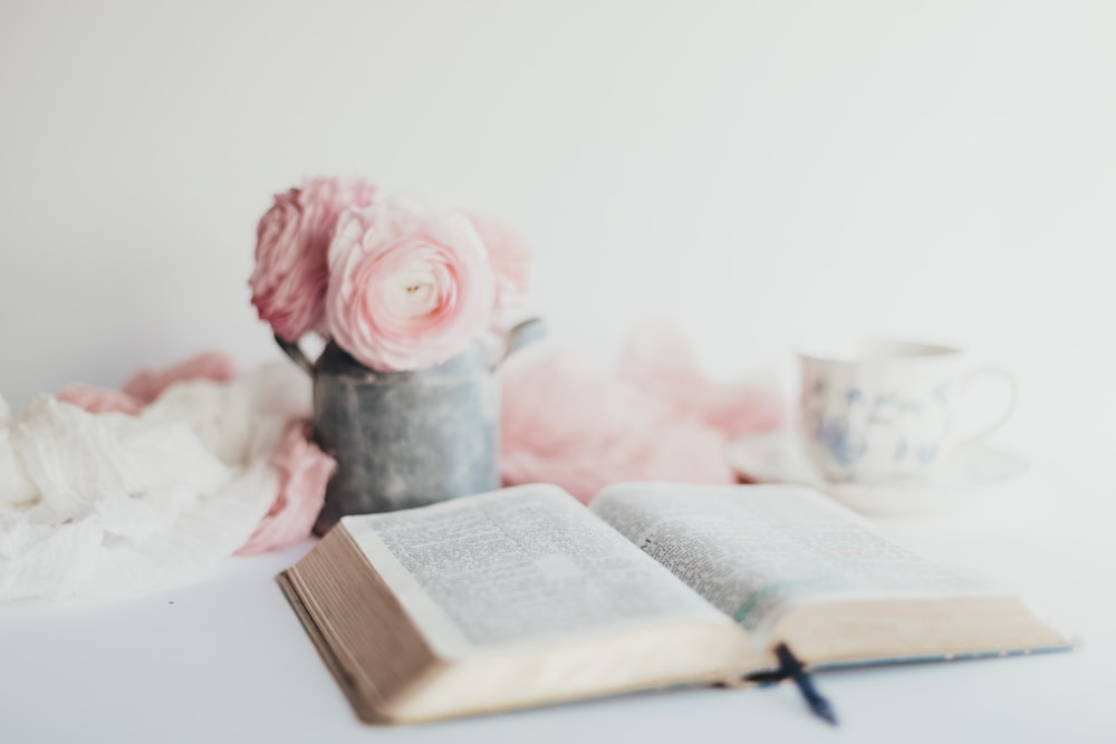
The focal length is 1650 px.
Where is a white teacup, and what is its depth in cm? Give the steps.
Position in the image: (888, 408)
Edges: (799, 422), (1013, 393)
Size in pixels = √((1013 - 799)² + (422 - 393)²) = 216 px
True size ≈ 10.1 cm
Depth = focal length · true size / size in pixels = 1650 · 10.1 / 216 = 77.2 cm
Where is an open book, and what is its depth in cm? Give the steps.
Position in the image: (624, 595)
Edges: (295, 606), (1070, 639)
Size in pixels = √((1070 - 295)² + (639 - 606)²) = 776 px
True size ≈ 28.7 cm
Depth = focal length · true size / size in pixels = 1650 · 28.7 / 776 = 61.0 cm
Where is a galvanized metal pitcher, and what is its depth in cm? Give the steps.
Position in the image: (405, 428)
Edges: (318, 444), (499, 413)
Size in pixels = √((499 - 318)² + (444 - 413)²) = 184 px
True size ≈ 8.2 cm
Depth = focal length · true size / size in pixels = 1650 · 8.2 / 184 = 73.5 cm
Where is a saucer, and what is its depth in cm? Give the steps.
Position in the image: (876, 496)
Edges: (729, 461), (1019, 474)
Size in pixels = √((1019 - 729)² + (474 - 461)²) = 290 px
True size ≈ 14.1 cm
Depth = focal length · true size / size in pixels = 1650 · 14.1 / 290 = 80.2 cm
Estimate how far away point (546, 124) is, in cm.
91.0
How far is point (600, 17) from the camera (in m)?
0.907
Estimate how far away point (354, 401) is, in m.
0.736
